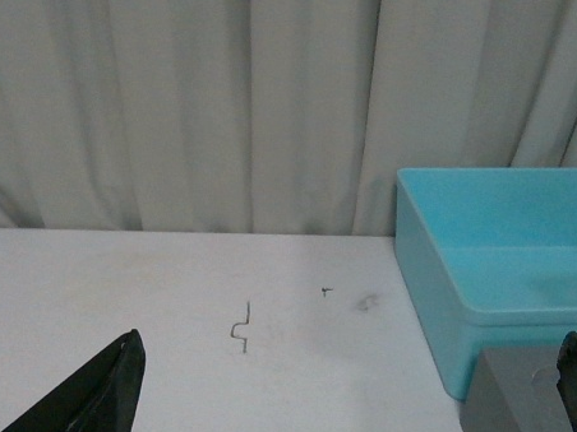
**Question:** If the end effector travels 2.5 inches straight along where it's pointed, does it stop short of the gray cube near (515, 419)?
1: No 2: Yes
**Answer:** 2

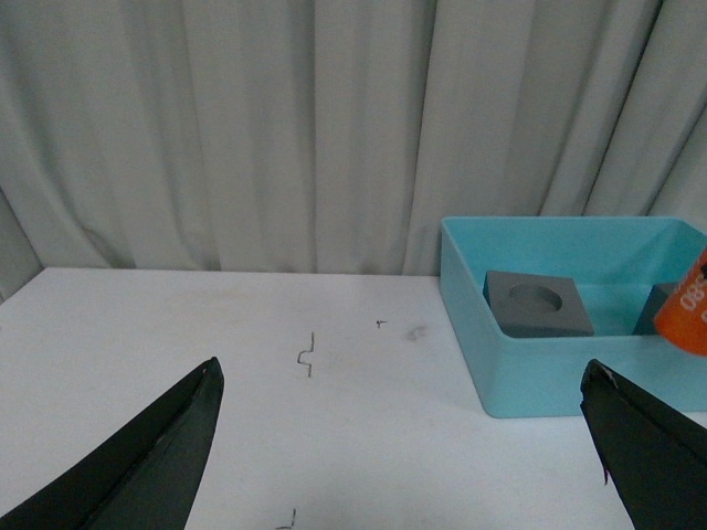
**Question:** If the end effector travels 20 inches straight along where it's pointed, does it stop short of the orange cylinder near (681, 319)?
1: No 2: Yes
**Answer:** 1

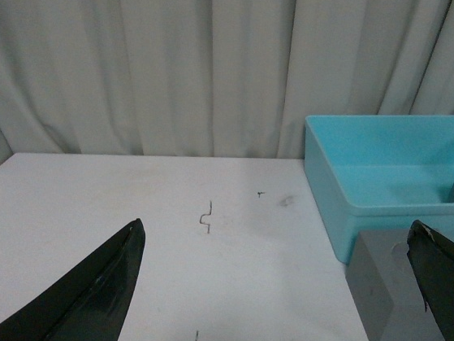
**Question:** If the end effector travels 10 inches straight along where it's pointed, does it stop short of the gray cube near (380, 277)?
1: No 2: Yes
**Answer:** 1

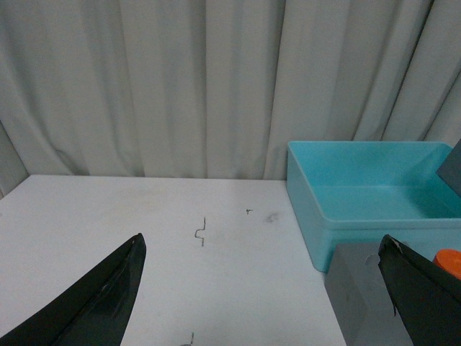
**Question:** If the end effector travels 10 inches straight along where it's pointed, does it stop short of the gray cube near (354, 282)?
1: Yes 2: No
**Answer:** 2

